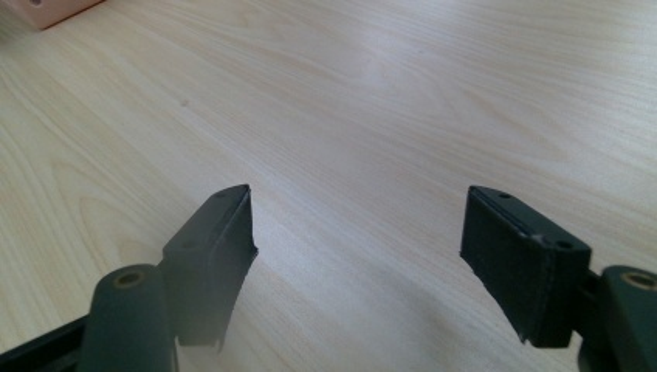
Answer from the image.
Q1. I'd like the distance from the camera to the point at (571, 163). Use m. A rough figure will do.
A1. Looks like 0.16 metres.

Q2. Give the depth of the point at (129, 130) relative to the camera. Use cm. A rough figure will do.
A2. Around 21 centimetres.

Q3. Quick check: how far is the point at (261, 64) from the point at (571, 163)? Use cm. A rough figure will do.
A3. My estimate is 20 centimetres.

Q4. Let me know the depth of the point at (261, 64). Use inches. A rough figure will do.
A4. The depth is 9 inches.

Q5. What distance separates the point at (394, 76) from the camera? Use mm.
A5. The camera is 216 millimetres from the point at (394, 76).

